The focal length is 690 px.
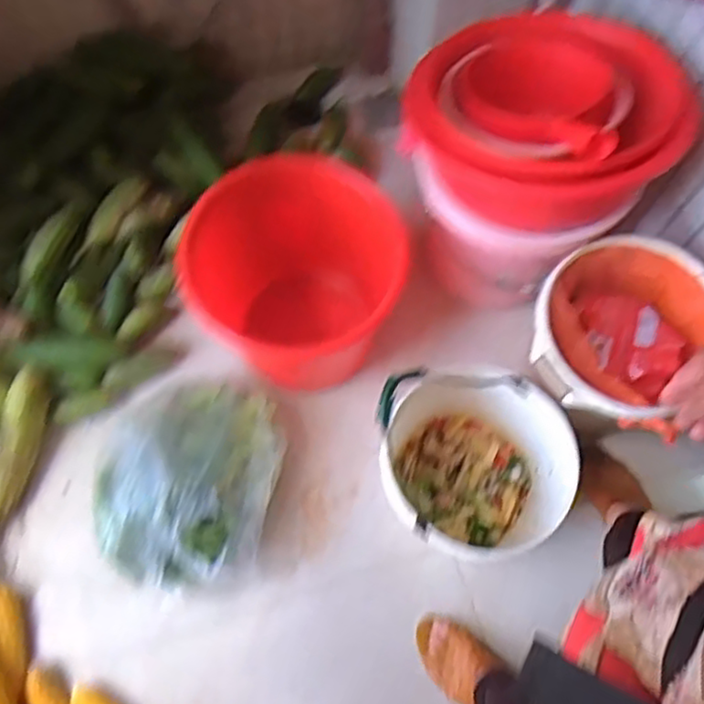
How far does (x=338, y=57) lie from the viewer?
1.48 meters

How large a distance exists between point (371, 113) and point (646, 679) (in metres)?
1.32

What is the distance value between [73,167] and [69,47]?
8.05 inches

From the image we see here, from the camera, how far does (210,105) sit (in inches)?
55.25

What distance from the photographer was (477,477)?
1166 mm

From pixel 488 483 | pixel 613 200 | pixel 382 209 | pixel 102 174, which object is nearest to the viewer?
pixel 613 200

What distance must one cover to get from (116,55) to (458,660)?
3.894 ft

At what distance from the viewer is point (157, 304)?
131.9 cm

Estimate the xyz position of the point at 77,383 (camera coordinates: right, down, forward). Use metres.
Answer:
(-0.478, 0.056, 1.195)

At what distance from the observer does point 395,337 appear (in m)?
1.30

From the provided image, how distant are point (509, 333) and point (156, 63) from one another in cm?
82.8

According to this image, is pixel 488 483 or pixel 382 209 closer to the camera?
pixel 382 209

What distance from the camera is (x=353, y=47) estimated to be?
146.6cm

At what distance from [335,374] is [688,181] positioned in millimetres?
654

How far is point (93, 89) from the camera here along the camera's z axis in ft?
4.08

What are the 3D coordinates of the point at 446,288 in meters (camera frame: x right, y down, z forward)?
(0.178, -0.118, 1.297)

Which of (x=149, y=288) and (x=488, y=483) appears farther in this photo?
(x=149, y=288)

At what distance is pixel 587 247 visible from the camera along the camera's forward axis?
102.0cm

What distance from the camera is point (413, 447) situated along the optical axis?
3.873 ft

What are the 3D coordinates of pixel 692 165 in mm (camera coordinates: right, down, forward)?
(510, -279, 1041)

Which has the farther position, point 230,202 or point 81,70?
point 81,70

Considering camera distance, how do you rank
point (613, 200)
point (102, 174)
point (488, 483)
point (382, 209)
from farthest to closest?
point (102, 174) > point (488, 483) > point (382, 209) > point (613, 200)

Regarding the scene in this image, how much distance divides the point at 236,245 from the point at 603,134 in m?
0.57
